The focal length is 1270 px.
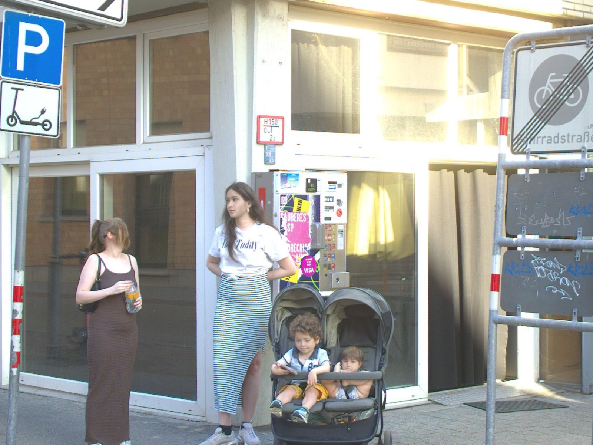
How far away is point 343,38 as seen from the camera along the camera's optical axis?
9.70m

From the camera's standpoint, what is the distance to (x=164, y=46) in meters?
9.97

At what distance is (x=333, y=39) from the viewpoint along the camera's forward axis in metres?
9.66

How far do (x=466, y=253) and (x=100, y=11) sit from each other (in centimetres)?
421

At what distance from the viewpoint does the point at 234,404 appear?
8.29 m

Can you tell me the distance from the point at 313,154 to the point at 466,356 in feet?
8.11

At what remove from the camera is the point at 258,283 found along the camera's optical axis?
330 inches

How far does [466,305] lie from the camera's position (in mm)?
10882

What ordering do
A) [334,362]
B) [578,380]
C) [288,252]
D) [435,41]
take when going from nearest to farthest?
[334,362] < [288,252] < [435,41] < [578,380]

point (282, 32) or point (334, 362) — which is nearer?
point (334, 362)

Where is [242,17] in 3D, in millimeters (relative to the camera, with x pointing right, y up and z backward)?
(-382, 1428, -8916)

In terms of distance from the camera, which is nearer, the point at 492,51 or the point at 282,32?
the point at 282,32

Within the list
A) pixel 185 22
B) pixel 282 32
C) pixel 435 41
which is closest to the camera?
pixel 282 32

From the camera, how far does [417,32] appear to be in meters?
10.2

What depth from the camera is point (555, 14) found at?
1057 centimetres

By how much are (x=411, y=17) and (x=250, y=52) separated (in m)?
1.47

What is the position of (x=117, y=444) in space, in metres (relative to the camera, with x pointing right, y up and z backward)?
(-1.16, -1.43, -8.23)

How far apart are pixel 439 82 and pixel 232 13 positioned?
64.5ft

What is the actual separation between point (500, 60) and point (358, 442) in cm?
520

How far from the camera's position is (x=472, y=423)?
9.77m

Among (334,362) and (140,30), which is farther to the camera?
(140,30)

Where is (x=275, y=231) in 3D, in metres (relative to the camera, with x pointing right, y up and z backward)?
(-0.14, -0.06, -8.43)

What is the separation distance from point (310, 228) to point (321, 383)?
176 centimetres
